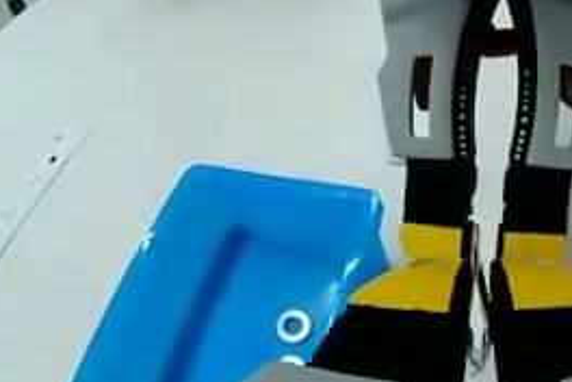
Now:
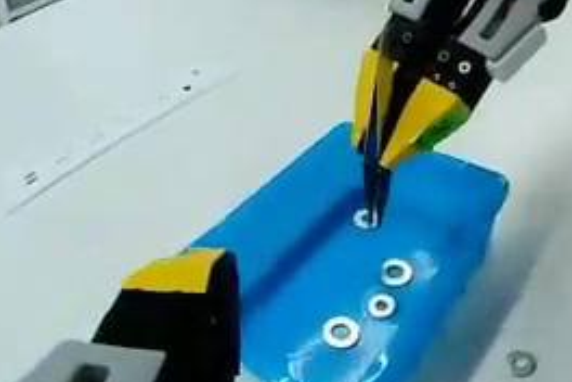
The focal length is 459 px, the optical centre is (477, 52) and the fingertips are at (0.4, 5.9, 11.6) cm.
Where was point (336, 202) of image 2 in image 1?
[215, 255]
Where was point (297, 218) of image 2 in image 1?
[183, 285]
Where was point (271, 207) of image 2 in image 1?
[153, 280]
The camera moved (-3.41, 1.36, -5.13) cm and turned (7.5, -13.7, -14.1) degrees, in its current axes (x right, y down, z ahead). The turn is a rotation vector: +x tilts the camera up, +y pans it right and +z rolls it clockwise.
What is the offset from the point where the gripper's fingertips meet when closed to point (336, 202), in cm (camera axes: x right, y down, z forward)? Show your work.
In image 1: (215, 255)
Lens distortion: too large to triangulate
Estimated depth ~ 28.8 cm
Right of the camera ~ -9.5 cm
Down from the camera ~ 10.2 cm
Offset = (right, down, depth) - fingertips = (-9.5, 10.2, 28.8) - (0.4, 5.9, 11.6) = (-9.9, 4.3, 17.2) cm
If I closed now, would that point be between the fingertips? no
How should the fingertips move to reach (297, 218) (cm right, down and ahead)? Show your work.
In image 1: (183, 285)
Lens distortion: too large to triangulate
Estimated depth ~ 25.7 cm
Right of the camera ~ -11.2 cm
Down from the camera ~ 10.3 cm
Offset = (right, down, depth) - fingertips = (-11.2, 10.3, 25.7) - (0.4, 5.9, 11.6) = (-11.6, 4.4, 14.1) cm
If I closed now, would that point be between the fingertips? no
